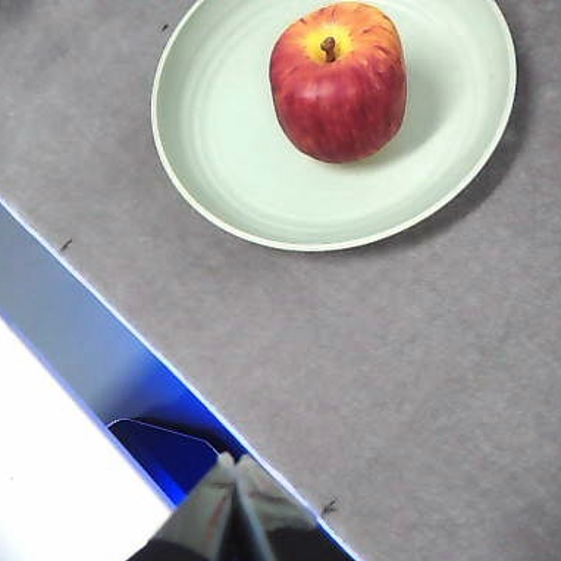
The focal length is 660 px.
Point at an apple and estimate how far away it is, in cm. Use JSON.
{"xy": [337, 82], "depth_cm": 31.3}
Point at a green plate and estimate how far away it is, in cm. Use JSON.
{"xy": [241, 160], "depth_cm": 39.3}
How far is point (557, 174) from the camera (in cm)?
35.2
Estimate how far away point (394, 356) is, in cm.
34.4
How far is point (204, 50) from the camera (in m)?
0.417
